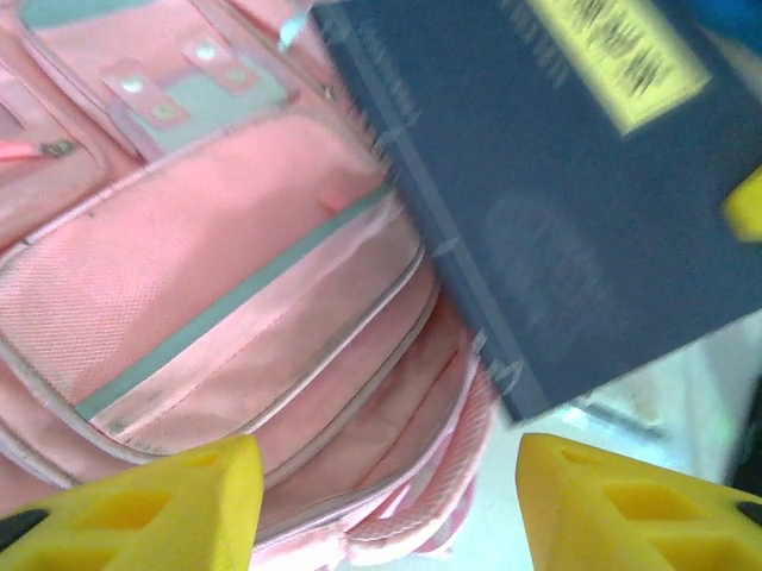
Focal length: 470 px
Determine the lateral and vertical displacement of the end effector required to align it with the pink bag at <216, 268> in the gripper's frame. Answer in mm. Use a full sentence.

The in-plane displacement from the gripper axis to the pink bag at <216, 268> amounts to 92 mm to the left and 29 mm down.

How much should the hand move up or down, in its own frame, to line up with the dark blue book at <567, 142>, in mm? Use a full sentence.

In the gripper's frame, the vertical correction needed to align with the dark blue book at <567, 142> is 44 mm up.

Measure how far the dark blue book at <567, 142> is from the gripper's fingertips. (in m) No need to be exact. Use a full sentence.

The distance from the fingertips to the dark blue book at <567, 142> is 0.14 m.

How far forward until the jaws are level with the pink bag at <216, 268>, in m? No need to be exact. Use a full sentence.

Along the gripper's pointing direction, the pink bag at <216, 268> lies ahead of the fingertips by 0.16 m.

